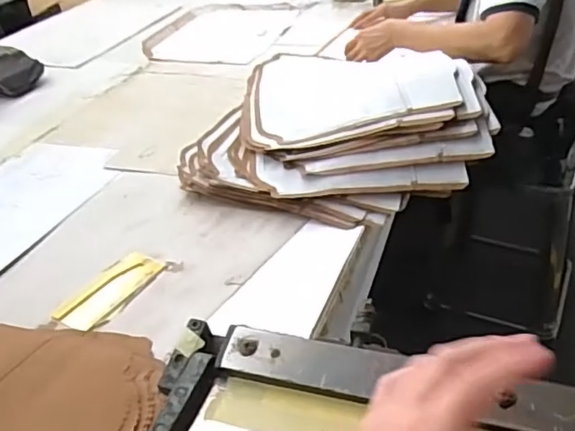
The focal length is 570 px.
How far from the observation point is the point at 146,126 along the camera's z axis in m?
1.143

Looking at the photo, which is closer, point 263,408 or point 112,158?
point 263,408

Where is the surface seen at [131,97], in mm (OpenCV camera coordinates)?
(-343, -259, 1260)

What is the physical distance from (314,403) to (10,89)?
3.921ft

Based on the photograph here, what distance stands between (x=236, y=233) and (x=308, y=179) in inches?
5.11

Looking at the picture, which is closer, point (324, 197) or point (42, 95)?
point (324, 197)

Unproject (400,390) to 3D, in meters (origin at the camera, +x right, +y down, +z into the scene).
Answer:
(0.060, 0.092, 0.301)

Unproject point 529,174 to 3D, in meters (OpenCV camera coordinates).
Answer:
(0.604, -0.101, 1.428)

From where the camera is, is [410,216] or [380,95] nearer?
[380,95]

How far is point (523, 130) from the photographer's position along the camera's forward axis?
1.261 m

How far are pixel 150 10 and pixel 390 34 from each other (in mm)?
1015

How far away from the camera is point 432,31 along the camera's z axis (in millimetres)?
1088

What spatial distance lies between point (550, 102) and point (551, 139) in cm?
8.3

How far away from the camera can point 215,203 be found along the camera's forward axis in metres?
0.873

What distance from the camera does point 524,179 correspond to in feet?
4.738

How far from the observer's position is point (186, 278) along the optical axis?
73.5cm

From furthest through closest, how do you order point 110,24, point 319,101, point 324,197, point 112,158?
point 110,24 > point 112,158 > point 319,101 > point 324,197

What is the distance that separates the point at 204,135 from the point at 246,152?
0.119m

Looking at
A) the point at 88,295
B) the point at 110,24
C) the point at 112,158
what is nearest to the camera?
the point at 88,295

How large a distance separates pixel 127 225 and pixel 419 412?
65.2cm

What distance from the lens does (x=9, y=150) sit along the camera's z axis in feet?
3.682

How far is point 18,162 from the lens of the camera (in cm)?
105.9

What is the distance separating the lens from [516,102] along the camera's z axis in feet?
4.071
